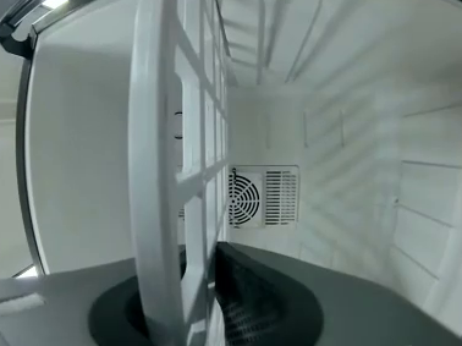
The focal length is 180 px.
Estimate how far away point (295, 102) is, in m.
0.271
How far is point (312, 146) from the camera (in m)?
0.273
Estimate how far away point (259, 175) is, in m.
0.278
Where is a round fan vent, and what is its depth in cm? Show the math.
Location: (245, 196)
Endpoints: (244, 176), (244, 223)
Size in the image = 223 - 176 = 47 px
Physical size ≈ 7.5 cm
Distance = focal length · physical size / size in the image = 180 · 7.5 / 47 = 28.7 cm
